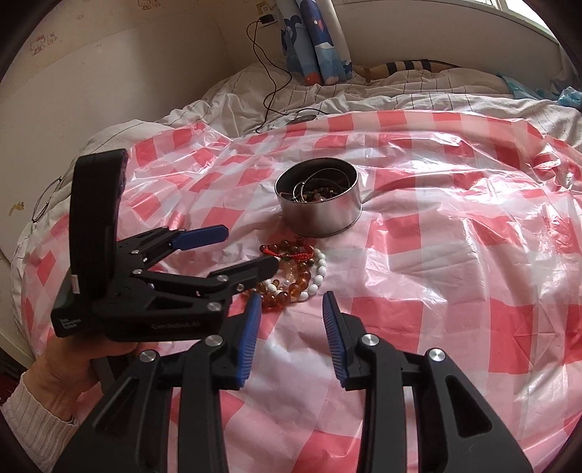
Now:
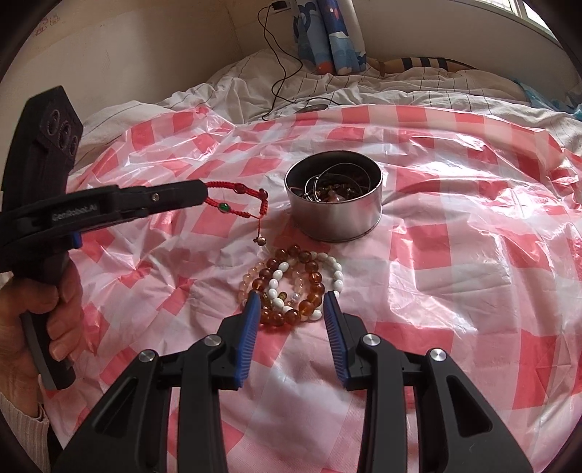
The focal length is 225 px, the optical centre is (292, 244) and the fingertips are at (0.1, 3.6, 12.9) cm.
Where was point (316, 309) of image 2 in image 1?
[303, 291]
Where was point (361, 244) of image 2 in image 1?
[342, 236]
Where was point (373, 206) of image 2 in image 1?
[350, 203]
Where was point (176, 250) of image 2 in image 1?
[182, 253]
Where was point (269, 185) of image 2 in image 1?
[262, 192]
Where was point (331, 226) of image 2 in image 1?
[316, 223]
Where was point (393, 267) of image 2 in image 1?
[369, 253]
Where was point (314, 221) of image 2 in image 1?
[302, 220]
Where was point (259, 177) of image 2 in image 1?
[254, 185]
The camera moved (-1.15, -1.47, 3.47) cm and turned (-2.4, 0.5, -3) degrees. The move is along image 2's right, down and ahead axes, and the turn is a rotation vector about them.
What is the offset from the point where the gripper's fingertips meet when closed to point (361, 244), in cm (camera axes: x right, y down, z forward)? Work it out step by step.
Same point in image 1: (342, 236)
Lens distortion: too large to triangulate
Estimated depth ≈ 19.8 cm
Right of the camera ≈ 6.3 cm
Down from the camera ≈ 0.0 cm
Offset = (right, down, depth) − fingertips = (6.3, 0.0, 19.8) − (0.1, 3.6, 12.9) = (6.2, -3.6, 6.9) cm
If I closed now, would that point be between the fingertips? no
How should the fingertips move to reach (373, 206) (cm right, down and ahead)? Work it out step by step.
Same point in image 1: (350, 203)
Lens distortion: too large to triangulate
Estimated depth ≈ 19.1 cm
Right of the camera ≈ 7.3 cm
Down from the camera ≈ -3.4 cm
Offset = (right, down, depth) − fingertips = (7.3, -3.4, 19.1) − (0.1, 3.6, 12.9) = (7.2, -7.0, 6.2) cm
If I closed now, would that point be between the fingertips? no
